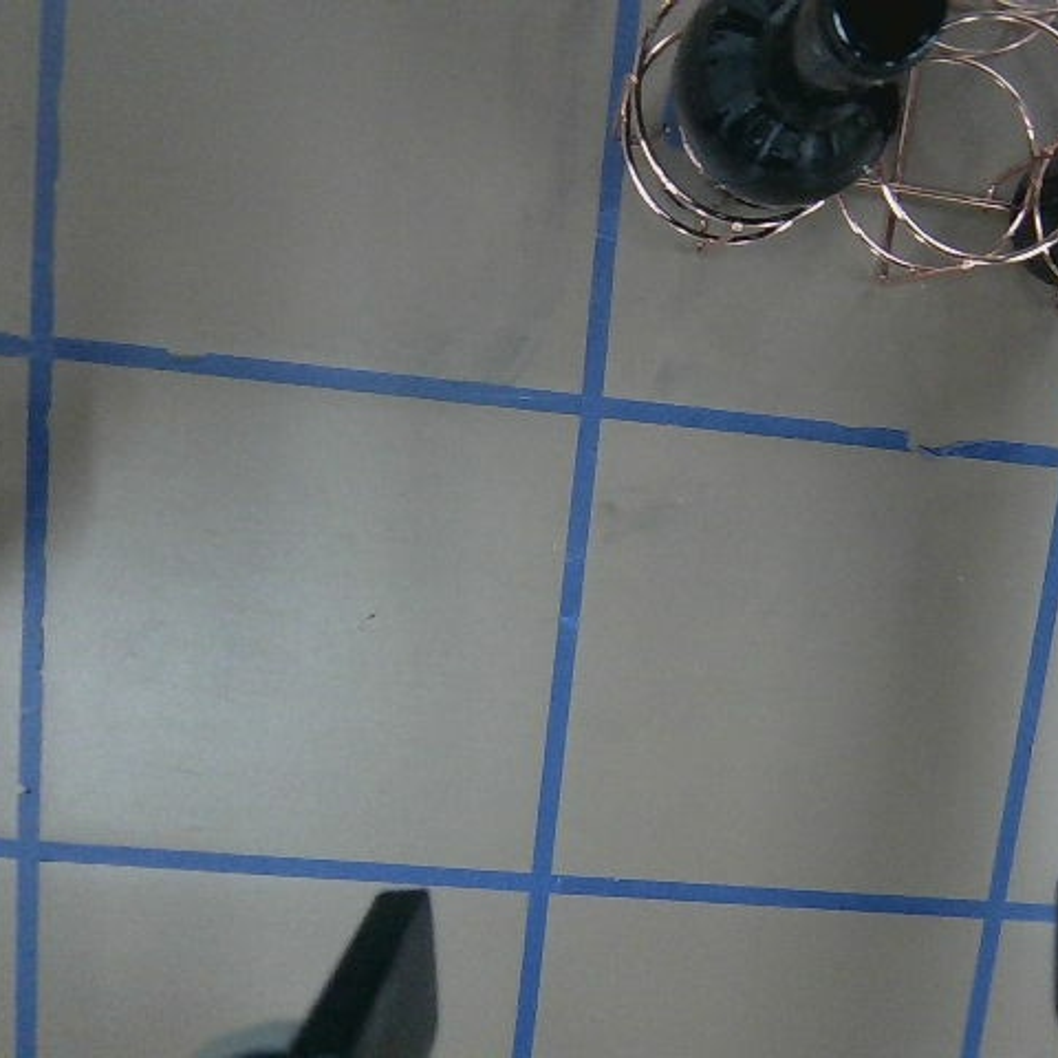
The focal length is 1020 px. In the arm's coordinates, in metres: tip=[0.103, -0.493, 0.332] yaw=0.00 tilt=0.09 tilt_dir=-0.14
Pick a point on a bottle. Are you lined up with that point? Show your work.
Bottle: pixel (785, 93)
Going straight down, the gripper lands at: (625, 579)
Gap right in the image ≈ 0.035 m
Gap up in the image ≈ 0.163 m
Image right, in the arm's axes = (cos(yaw), sin(yaw)) = (cos(0.00), sin(0.00)) = (1.000, 0.000)
Image up, in the arm's axes = (-sin(yaw), cos(yaw)) = (0.000, 1.000)
Move = gap right × image right + gap up × image up = 0.035 × (1.000, 0.000) + 0.163 × (0.000, 1.000) = (0.035, 0.163) m
Target = tip + move = (0.103, -0.493) + (0.035, 0.163) = (0.138, -0.330) m
Distance to move = √(0.035² + 0.163²) = 0.167 m
Lined up (within 0.02 m)? 0.167 ≥ 0.02, so no
